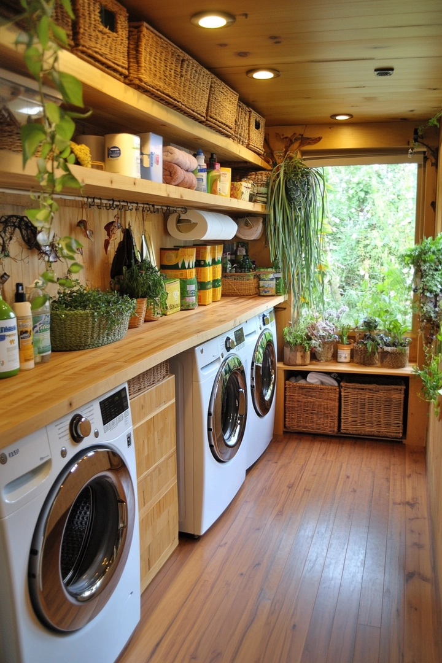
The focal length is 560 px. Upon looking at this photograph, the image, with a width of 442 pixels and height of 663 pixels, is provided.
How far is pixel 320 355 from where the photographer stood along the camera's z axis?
12.9ft

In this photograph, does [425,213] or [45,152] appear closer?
[45,152]

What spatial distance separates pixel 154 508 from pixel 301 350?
1983mm

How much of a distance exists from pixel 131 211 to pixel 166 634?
6.23 ft

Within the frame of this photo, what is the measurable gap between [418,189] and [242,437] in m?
2.14

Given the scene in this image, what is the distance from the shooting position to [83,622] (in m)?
1.52

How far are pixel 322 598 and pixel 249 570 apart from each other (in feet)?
1.08

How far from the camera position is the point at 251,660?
5.95 ft

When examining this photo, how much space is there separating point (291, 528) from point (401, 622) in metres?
0.72

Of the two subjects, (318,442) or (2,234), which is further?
(318,442)

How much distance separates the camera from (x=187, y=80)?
232 centimetres

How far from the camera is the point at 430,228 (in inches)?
147

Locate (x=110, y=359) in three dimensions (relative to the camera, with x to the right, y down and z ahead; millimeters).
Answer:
(-374, 95, 1884)

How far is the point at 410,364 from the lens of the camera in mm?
3836

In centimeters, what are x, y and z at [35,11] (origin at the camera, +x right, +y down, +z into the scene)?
(-23, -39, 68)

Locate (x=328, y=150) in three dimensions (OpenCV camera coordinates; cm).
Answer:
(75, -127, 388)

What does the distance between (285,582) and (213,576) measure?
0.95 ft

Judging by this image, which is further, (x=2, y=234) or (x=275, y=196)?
(x=275, y=196)

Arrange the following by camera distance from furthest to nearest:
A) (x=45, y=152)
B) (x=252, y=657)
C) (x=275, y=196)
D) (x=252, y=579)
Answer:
(x=275, y=196) > (x=252, y=579) > (x=252, y=657) > (x=45, y=152)

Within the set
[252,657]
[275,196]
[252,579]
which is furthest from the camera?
[275,196]

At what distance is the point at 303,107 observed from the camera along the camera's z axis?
3.34m

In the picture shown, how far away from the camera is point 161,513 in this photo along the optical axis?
220cm

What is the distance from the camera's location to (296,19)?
2.01m
